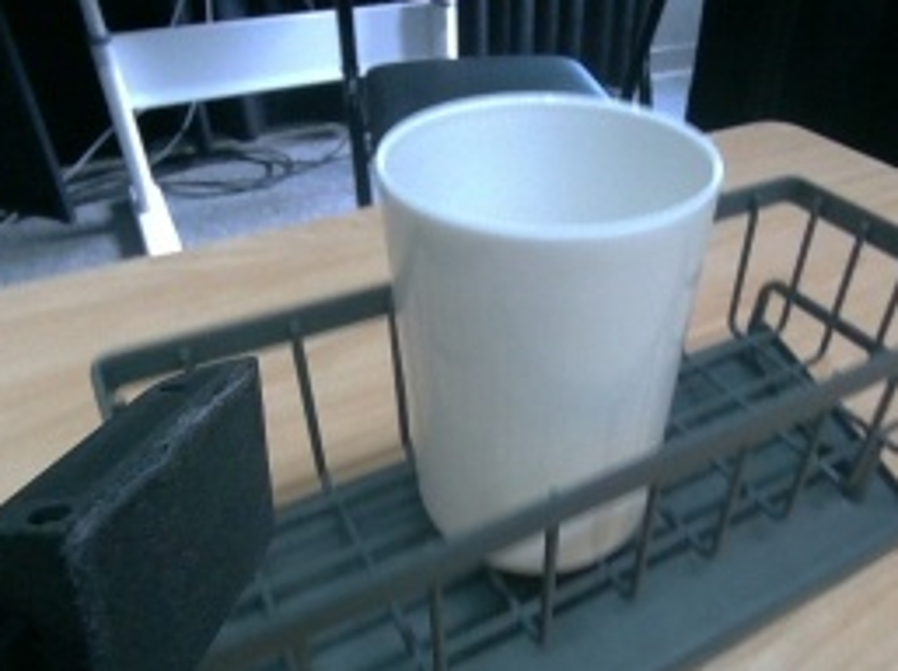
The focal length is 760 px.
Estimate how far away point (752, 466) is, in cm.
25.8
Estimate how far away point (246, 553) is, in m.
0.088
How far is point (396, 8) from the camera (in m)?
1.695
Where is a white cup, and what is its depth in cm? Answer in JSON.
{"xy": [550, 193], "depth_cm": 19.5}
